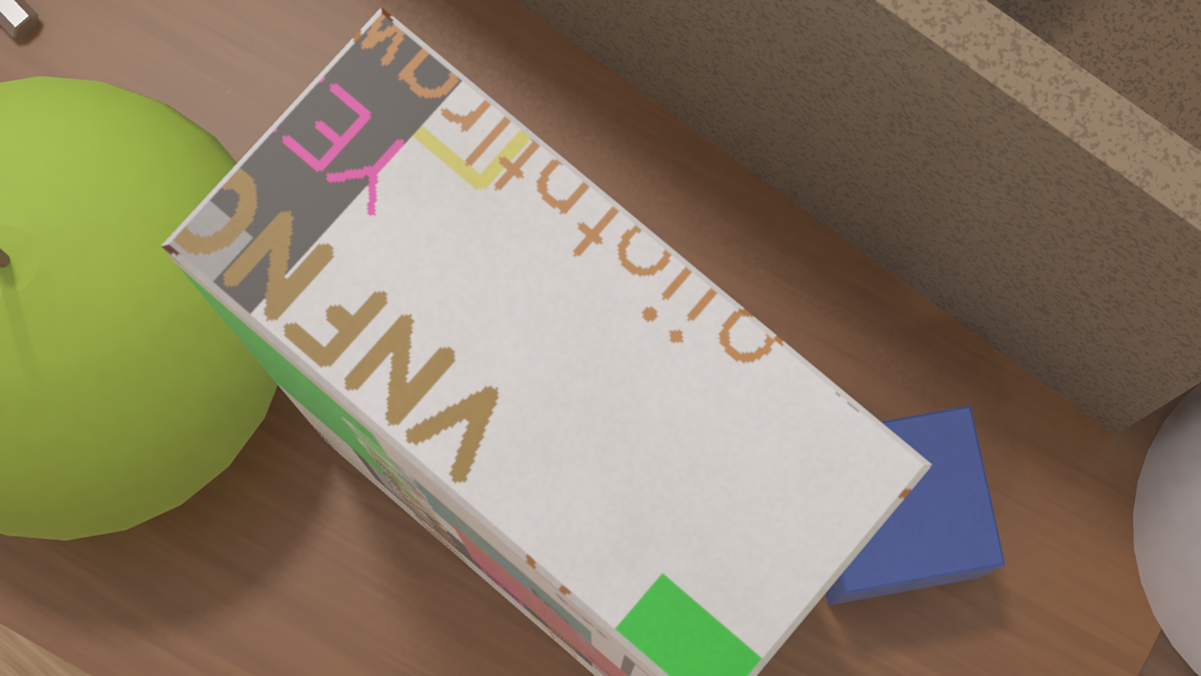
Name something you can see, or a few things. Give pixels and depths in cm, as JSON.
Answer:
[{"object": "box", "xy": [538, 371], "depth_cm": 25.8}]

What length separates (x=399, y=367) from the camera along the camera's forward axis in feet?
0.847

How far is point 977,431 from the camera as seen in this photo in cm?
42.6

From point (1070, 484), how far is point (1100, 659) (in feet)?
0.112

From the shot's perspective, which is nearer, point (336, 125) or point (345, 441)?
point (336, 125)

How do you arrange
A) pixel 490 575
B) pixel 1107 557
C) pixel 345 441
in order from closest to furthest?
1. pixel 345 441
2. pixel 490 575
3. pixel 1107 557

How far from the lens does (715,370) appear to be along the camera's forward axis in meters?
0.258

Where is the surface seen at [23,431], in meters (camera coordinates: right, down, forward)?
(-0.095, 0.015, 0.356)

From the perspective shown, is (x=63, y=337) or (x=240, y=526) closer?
(x=63, y=337)

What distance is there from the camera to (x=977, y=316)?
419 millimetres

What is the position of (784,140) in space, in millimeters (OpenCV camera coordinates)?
(34, -37, 404)

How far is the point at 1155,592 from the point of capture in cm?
41.2

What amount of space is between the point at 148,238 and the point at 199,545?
8.4 centimetres

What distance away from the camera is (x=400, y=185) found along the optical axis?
26.2 cm

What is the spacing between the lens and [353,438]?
12.61 inches

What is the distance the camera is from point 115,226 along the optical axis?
1.173 feet

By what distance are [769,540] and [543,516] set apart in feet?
0.088
